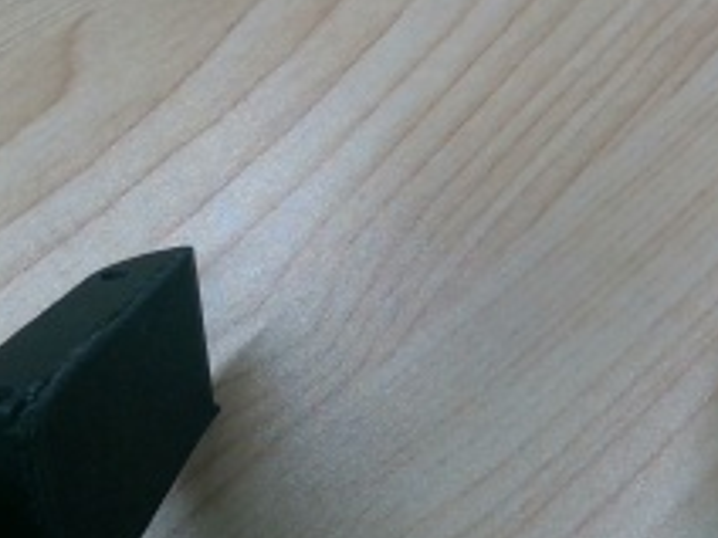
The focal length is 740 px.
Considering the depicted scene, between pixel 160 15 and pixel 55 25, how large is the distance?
19 millimetres

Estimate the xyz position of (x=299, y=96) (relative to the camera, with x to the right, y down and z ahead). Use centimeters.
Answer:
(-1.0, -2.9, 12.8)

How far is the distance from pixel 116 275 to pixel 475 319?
4.9 centimetres

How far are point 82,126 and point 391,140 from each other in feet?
0.170

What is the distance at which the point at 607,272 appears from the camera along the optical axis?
107mm

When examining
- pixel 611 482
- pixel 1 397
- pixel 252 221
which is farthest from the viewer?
pixel 252 221

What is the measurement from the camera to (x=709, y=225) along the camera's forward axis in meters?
0.109

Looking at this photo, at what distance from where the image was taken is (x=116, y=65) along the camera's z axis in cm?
13.6

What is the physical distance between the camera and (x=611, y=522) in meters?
0.092

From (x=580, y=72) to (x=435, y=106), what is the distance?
0.026 meters

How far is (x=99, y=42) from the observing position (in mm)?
138

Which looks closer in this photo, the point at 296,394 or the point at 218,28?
the point at 296,394

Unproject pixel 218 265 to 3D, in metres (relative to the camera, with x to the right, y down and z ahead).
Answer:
(-0.021, 0.000, 0.116)

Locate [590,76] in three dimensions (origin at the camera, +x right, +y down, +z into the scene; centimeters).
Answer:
(4.0, -3.4, 12.4)

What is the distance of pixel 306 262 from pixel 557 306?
0.038 meters

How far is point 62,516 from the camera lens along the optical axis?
0.218 feet

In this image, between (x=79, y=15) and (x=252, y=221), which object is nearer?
(x=252, y=221)

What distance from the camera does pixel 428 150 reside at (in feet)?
0.396

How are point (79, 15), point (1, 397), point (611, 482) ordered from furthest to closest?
point (79, 15) → point (611, 482) → point (1, 397)

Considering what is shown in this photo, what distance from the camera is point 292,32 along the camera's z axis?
135 millimetres

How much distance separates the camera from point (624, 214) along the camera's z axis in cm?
11.1

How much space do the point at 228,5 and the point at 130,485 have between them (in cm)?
9.4

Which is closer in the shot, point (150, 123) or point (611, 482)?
point (611, 482)
